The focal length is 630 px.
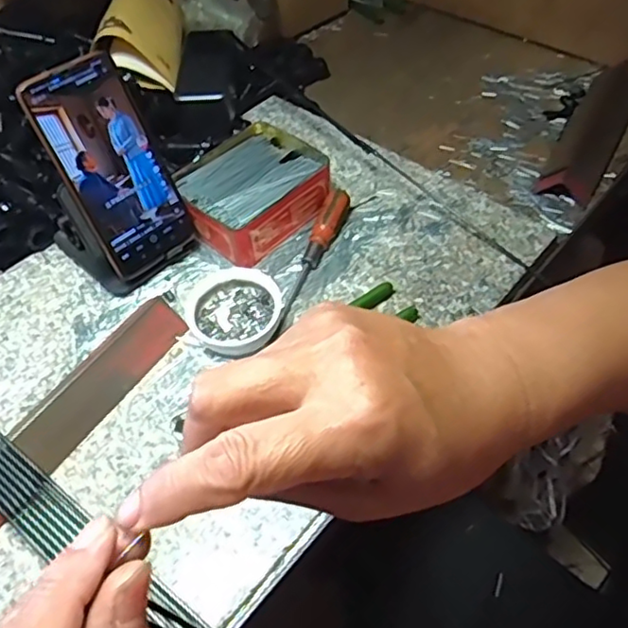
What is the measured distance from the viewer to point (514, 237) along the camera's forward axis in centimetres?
54.9

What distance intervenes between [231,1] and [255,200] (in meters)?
0.37

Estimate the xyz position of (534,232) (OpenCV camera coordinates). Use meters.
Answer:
(0.196, -0.073, 0.552)

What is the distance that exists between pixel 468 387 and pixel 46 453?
33.4cm

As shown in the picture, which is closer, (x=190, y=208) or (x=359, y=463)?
(x=359, y=463)

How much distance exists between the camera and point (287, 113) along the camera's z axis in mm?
690

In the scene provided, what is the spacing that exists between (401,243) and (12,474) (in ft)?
1.14

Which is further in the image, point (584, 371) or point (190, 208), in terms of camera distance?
point (190, 208)

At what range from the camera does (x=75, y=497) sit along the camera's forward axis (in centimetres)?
43.4

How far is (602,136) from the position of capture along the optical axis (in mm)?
680

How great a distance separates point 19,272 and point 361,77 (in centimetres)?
47.4

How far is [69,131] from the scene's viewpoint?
1.516ft

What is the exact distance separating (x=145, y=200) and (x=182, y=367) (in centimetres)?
14.2

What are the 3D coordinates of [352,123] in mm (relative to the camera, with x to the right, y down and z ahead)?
(45, -223, 716)

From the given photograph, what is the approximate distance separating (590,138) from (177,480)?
639mm

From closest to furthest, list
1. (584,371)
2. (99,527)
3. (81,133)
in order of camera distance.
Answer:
(99,527) < (584,371) < (81,133)

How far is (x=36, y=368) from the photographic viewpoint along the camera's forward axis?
49.8 centimetres

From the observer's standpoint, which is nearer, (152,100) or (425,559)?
(425,559)

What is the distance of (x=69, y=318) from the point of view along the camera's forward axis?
1.731 feet

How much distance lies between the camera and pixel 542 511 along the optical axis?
98.4 cm

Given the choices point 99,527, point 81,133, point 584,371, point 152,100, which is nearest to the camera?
point 99,527

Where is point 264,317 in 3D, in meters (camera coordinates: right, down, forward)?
(-0.039, 0.001, 0.494)

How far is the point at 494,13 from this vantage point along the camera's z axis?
83.0cm
